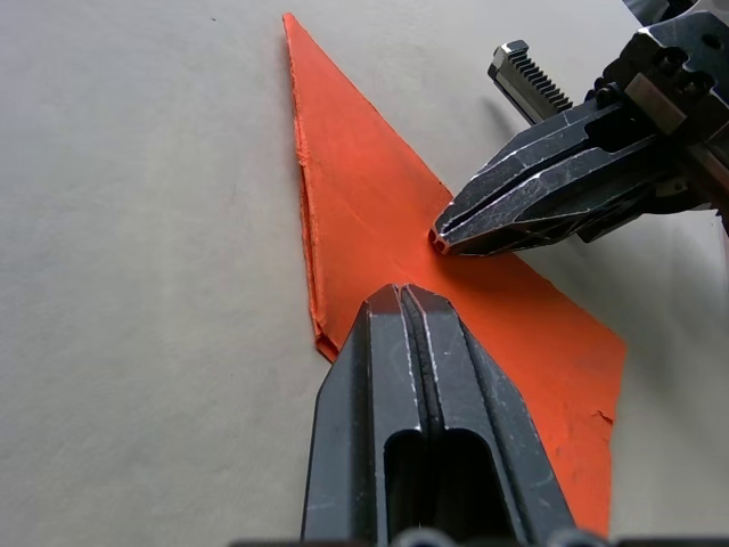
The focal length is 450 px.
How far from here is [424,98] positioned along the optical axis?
0.172 metres

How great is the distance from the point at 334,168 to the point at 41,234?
0.068 metres

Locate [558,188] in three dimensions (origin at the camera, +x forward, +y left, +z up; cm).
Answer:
(12.1, -5.3, 2.2)

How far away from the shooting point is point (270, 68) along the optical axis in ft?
0.437

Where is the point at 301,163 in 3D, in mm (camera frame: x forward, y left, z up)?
(118, 17, 28)

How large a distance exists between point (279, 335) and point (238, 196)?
0.116 ft

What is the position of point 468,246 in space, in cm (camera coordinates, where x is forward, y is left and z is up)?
(12.7, -2.9, 0.7)

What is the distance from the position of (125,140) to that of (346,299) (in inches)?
2.41

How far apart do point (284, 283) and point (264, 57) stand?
0.075 metres

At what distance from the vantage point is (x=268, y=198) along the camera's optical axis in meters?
0.110

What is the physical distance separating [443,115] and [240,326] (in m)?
0.121

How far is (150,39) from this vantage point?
4.61 inches

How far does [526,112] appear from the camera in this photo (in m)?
0.184

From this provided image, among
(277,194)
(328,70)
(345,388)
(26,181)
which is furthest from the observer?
(328,70)

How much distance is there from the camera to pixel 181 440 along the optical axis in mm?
77

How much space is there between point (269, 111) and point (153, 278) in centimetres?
6.0

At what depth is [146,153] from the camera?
0.331ft

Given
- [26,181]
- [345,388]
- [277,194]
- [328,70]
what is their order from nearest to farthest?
[345,388] → [26,181] → [277,194] → [328,70]

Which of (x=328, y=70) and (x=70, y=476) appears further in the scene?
(x=328, y=70)

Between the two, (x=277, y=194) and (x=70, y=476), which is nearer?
(x=70, y=476)

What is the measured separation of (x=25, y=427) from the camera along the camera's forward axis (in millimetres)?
68

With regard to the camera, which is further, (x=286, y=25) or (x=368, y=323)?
(x=286, y=25)

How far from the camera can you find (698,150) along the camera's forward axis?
0.415ft
